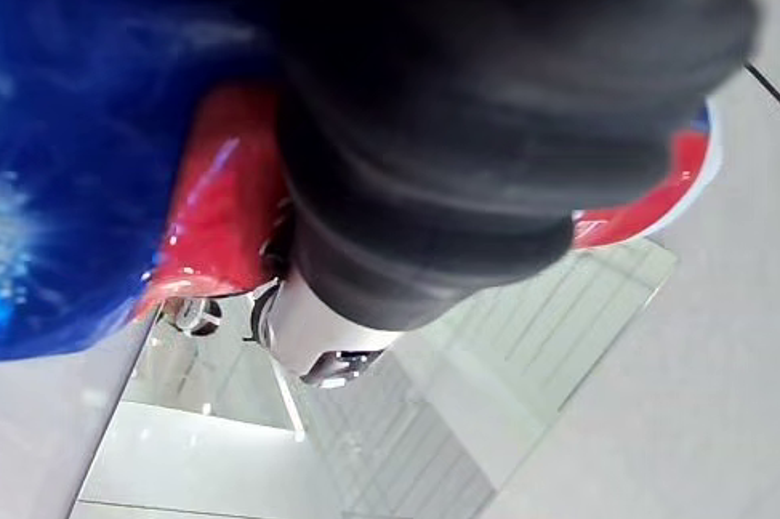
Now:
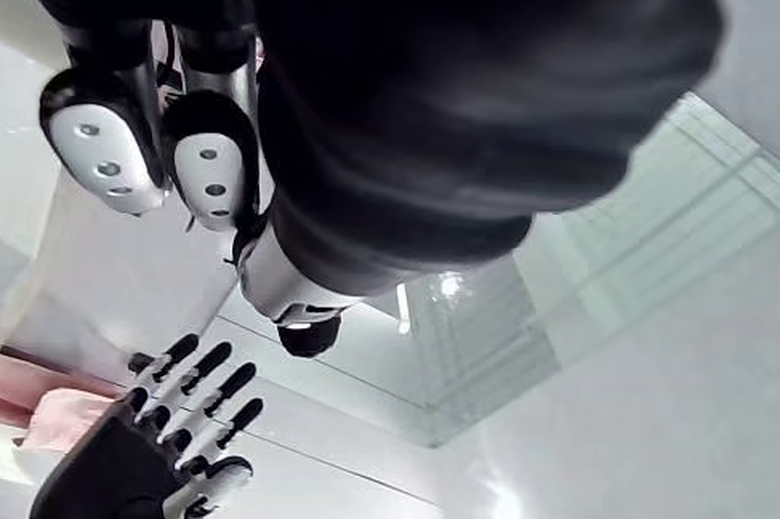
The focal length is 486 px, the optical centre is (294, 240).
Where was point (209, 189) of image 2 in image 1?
moved
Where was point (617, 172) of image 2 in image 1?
on the gripper
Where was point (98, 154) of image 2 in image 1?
moved
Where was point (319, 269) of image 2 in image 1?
on the gripper
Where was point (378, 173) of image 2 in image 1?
on the gripper
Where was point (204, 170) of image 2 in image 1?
moved
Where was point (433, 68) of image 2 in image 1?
on the gripper
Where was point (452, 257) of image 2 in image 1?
on the gripper
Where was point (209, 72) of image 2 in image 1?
on the gripper
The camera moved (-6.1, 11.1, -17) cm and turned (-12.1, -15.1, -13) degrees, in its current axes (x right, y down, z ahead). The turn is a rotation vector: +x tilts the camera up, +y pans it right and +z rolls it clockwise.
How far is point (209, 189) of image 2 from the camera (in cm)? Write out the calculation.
Same point in image 1: it moved, so can't triangulate
Estimated depth ≈ 11.5 cm
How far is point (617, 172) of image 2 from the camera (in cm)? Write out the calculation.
Same point in image 1: it moves with the camera, so can't triangulate
Estimated depth ≈ 6.1 cm
